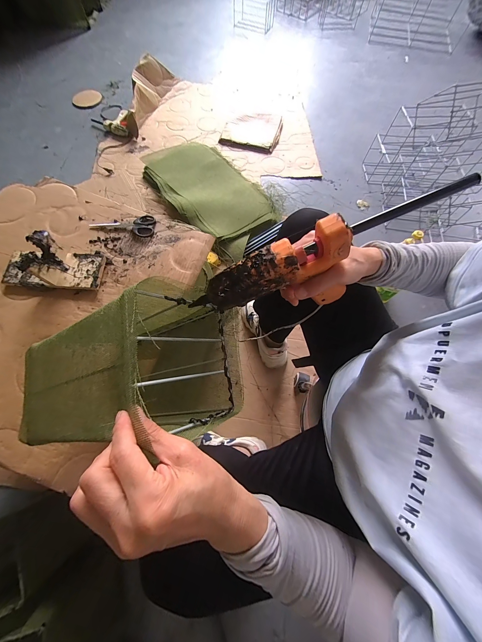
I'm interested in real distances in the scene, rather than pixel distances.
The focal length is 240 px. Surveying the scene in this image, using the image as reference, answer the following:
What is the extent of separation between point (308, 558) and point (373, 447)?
4.85 inches

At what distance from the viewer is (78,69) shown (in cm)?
135.8

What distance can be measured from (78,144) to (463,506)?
5.635ft

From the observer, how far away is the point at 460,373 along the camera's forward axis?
22.7 centimetres

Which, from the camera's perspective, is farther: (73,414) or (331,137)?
(331,137)

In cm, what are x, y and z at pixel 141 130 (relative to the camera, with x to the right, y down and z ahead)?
(-50.8, -97.5, 116.0)

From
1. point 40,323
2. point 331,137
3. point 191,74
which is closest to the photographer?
point 40,323

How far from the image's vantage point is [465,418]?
20.9cm

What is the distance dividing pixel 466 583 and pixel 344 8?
2.90 metres

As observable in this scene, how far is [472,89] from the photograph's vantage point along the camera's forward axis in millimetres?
803

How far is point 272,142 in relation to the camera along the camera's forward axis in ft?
3.78

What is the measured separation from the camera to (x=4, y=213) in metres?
0.56

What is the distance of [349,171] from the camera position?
3.649 feet

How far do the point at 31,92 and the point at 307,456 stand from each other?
84.04 inches

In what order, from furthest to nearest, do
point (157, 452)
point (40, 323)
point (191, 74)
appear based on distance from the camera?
point (191, 74)
point (40, 323)
point (157, 452)

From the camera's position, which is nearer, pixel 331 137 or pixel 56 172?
pixel 56 172

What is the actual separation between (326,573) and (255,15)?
2.62 m

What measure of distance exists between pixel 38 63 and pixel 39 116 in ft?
1.80

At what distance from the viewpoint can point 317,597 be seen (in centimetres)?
23.2

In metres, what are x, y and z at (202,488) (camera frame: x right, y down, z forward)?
(-0.028, 0.121, 0.176)

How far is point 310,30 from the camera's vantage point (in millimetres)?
1594

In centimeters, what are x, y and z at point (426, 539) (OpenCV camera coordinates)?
(14.7, 17.3, 19.4)

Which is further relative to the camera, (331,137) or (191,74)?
(191,74)
